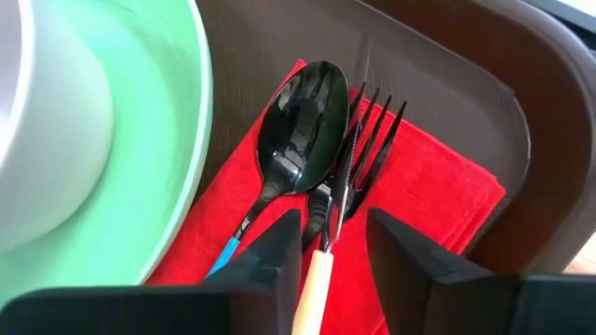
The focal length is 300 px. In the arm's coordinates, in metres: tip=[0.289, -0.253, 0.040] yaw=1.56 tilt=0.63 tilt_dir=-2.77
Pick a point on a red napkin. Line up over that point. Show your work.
Red napkin: pixel (433, 189)
Going straight down, the gripper lands at: (344, 223)
Offset right in the picture ≈ 0.040 m
Offset up in the picture ≈ 0.015 m
Picture right, in the arm's axes = (cos(yaw), sin(yaw)) = (cos(1.56), sin(1.56)) = (0.011, 1.000)
Picture up, in the arm's axes = (-sin(yaw), cos(yaw)) = (-1.000, 0.011)
Move = offset right × picture right + offset up × picture up = 0.040 × (0.011, 1.000) + 0.015 × (-1.000, 0.011) = (-0.015, 0.040) m
Goal = tip + move = (0.289, -0.253) + (-0.015, 0.040) = (0.274, -0.213) m
Length of the move = √((-0.015)² + 0.040²) = 0.043 m
Lined up already (within 0.02 m)? 0.043 ≥ 0.02, so no
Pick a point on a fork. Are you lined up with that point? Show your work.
Fork: pixel (319, 194)
Going straight down, the gripper lands at: (344, 223)
Offset right in the picture ≈ -0.011 m
Offset up in the picture ≈ 0.014 m
Picture right, in the arm's axes = (cos(yaw), sin(yaw)) = (cos(1.56), sin(1.56)) = (0.011, 1.000)
Picture up, in the arm's axes = (-sin(yaw), cos(yaw)) = (-1.000, 0.011)
Move = offset right × picture right + offset up × picture up = -0.011 × (0.011, 1.000) + 0.014 × (-1.000, 0.011) = (-0.014, -0.011) m
Goal = tip + move = (0.289, -0.253) + (-0.014, -0.011) = (0.275, -0.264) m
Length of the move = √((-0.014)² + (-0.011)²) = 0.018 m
Lined up (within 0.02 m)? 0.018 < 0.02, so yes
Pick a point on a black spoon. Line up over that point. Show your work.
Black spoon: pixel (304, 121)
Going straight down, the gripper lands at: (344, 223)
Offset right in the picture ≈ -0.014 m
Offset up in the picture ≈ 0.046 m
Picture right, in the arm's axes = (cos(yaw), sin(yaw)) = (cos(1.56), sin(1.56)) = (0.011, 1.000)
Picture up, in the arm's axes = (-sin(yaw), cos(yaw)) = (-1.000, 0.011)
Move = offset right × picture right + offset up × picture up = -0.014 × (0.011, 1.000) + 0.046 × (-1.000, 0.011) = (-0.046, -0.013) m
Goal = tip + move = (0.289, -0.253) + (-0.046, -0.013) = (0.243, -0.266) m
Length of the move = √((-0.046)² + (-0.013)²) = 0.048 m
Lined up already (within 0.02 m)? 0.048 ≥ 0.02, so no
